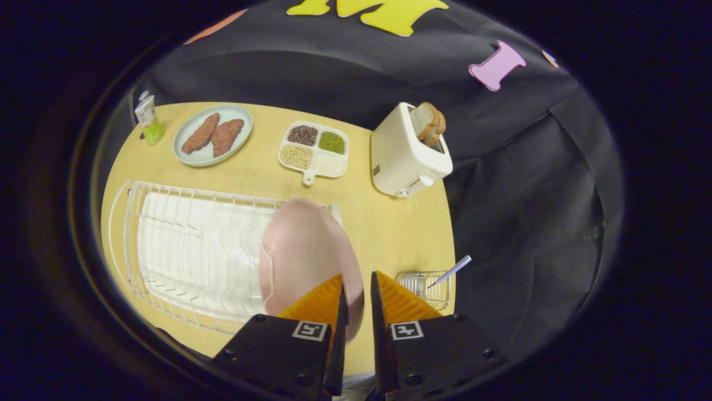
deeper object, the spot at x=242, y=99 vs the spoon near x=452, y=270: The spot at x=242, y=99
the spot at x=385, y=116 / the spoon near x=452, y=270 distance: 59 cm
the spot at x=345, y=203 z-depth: 40 cm
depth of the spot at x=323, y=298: 10 cm
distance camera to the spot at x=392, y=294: 11 cm
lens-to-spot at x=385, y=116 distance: 57 cm
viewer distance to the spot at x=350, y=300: 11 cm
